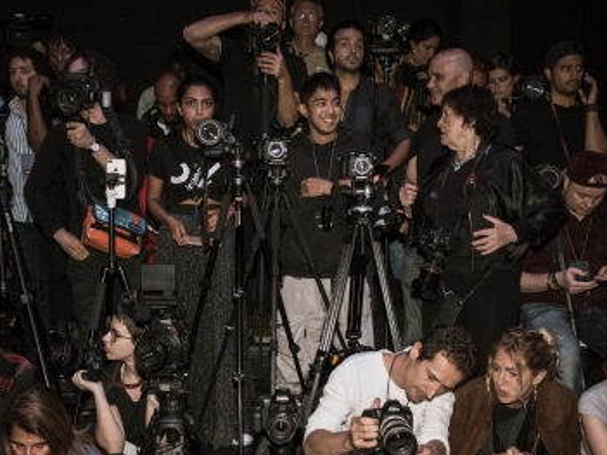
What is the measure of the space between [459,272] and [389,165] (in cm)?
105

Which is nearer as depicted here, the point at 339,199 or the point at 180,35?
the point at 339,199

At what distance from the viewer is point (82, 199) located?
15.5ft

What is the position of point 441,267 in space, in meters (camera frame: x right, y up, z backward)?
(0.63, -0.18, -3.99)

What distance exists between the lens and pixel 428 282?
3.99 metres

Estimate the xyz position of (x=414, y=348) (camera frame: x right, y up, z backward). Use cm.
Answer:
(44, -48, -345)

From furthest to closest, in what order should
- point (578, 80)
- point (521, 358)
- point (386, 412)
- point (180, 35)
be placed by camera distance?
point (180, 35), point (578, 80), point (521, 358), point (386, 412)

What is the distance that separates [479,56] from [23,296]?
3.87 metres

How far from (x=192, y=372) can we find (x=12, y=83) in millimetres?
2245

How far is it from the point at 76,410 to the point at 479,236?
2092mm

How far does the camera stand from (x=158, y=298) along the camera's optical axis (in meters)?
3.18

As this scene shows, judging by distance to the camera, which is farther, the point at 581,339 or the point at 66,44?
the point at 66,44

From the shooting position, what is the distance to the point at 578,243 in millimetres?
4698

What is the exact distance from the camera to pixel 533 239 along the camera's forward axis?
4138mm

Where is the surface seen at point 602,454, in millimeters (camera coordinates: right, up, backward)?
(1269, -961, -3674)

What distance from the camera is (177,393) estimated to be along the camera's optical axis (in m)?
3.13

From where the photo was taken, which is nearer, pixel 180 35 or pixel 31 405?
pixel 31 405

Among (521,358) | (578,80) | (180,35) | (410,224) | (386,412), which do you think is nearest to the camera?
(386,412)

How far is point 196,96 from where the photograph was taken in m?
4.79

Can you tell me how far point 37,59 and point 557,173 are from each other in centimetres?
321

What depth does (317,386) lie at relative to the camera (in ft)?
13.0

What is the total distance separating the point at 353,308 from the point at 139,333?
112 cm

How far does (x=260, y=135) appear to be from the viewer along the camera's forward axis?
15.0ft
